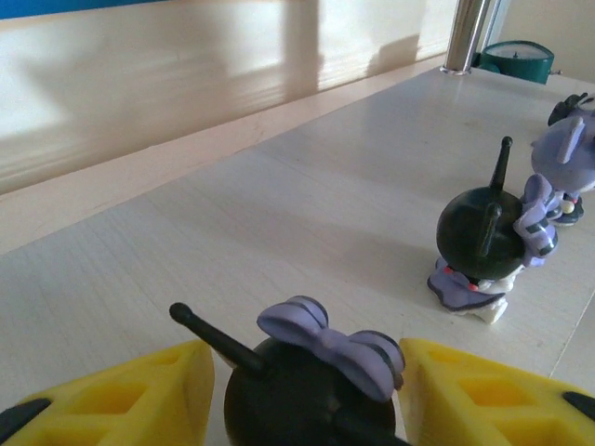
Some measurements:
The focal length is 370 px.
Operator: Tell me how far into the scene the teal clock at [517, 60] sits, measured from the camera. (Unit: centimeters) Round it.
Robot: Approximately 43 centimeters.
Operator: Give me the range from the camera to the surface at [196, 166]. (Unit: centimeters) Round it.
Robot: Approximately 35 centimeters.
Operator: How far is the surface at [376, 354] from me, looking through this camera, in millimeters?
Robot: Approximately 71 millimeters.
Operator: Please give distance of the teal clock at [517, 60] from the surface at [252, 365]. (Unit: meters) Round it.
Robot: Approximately 0.50 meters.
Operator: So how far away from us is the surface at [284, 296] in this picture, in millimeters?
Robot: Approximately 150 millimeters.
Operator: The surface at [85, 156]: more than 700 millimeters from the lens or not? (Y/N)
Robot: N.
